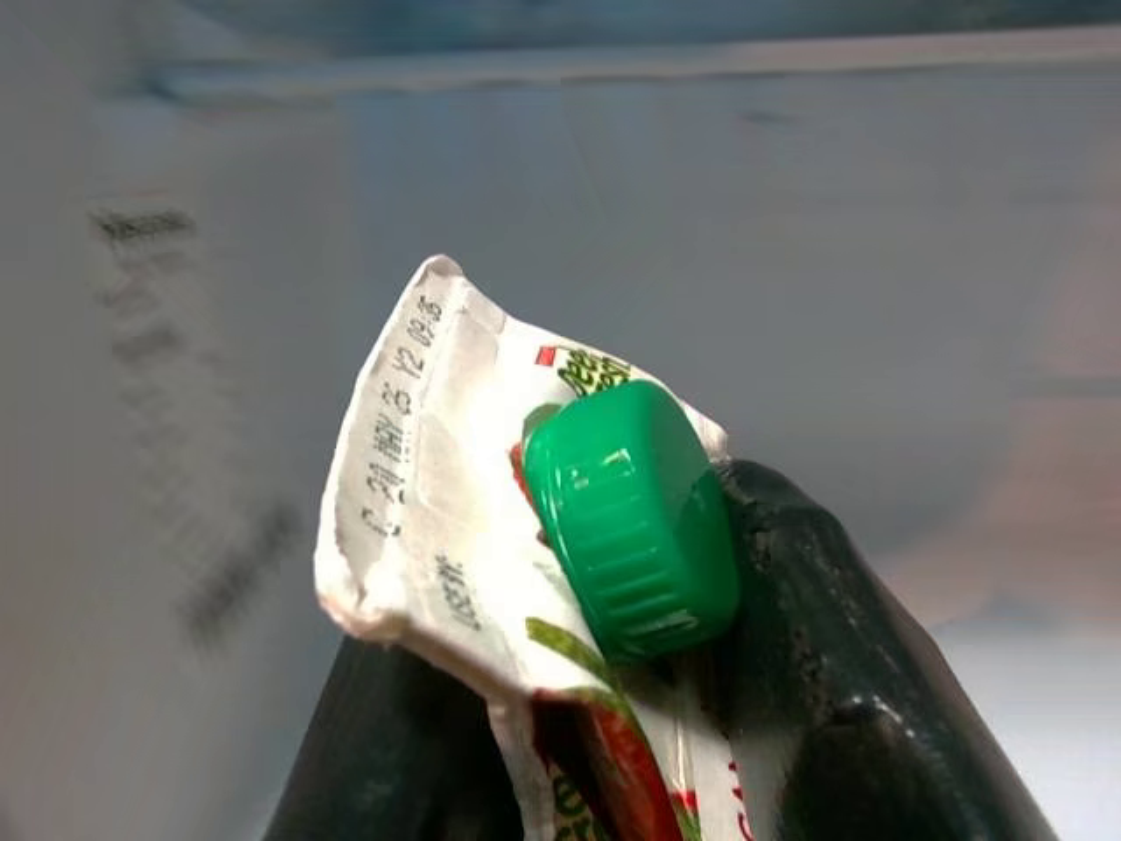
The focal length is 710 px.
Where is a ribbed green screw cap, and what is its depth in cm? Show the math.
Position in the image: (629, 515)
Endpoints: (590, 397), (684, 646)
Size in the image = sqrt((684 - 590)^2 + (646 - 397)^2) = 266 px
Real size ≈ 2.7 cm
Depth = focal length * real size / size in the image = 710 * 2.7 / 266 = 7.2 cm
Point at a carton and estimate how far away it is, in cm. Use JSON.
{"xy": [473, 528], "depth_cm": 6.6}
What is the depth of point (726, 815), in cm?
7.2
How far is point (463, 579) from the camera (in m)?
0.061
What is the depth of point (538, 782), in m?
0.061
